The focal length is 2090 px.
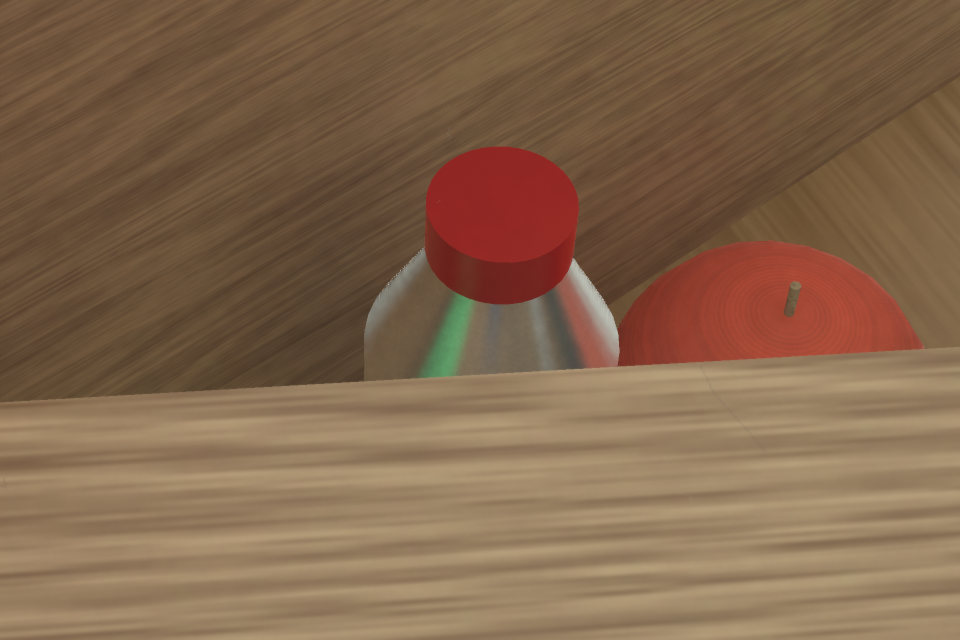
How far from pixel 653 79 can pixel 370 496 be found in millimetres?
311

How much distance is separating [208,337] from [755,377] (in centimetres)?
24.4

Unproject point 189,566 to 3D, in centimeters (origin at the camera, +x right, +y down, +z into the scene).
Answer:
(-3.0, 2.5, 21.3)

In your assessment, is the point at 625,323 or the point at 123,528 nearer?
the point at 123,528

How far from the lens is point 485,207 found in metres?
0.408

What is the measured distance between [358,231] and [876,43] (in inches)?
7.50

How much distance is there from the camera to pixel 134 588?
0.211 m

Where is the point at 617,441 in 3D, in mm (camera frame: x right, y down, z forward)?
(15, 13, 225)

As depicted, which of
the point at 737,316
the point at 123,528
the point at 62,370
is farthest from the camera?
the point at 737,316

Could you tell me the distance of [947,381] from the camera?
231 millimetres

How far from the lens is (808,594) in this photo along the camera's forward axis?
0.214 m

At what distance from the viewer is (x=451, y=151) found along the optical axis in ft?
1.556

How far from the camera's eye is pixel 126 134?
0.393 meters

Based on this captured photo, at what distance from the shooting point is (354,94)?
43.4 cm

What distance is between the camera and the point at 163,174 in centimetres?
40.9

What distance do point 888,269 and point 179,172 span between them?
0.833ft

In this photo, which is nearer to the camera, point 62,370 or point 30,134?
point 30,134

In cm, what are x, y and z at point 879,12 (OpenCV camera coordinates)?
(11.0, -8.5, 57.6)

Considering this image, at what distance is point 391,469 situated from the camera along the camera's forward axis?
0.221 meters

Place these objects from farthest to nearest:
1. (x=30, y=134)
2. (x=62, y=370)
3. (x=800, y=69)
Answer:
(x=800, y=69)
(x=62, y=370)
(x=30, y=134)

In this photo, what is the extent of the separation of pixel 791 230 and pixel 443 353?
208 millimetres

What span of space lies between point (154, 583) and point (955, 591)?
0.082m

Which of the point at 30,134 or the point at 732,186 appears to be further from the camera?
the point at 732,186
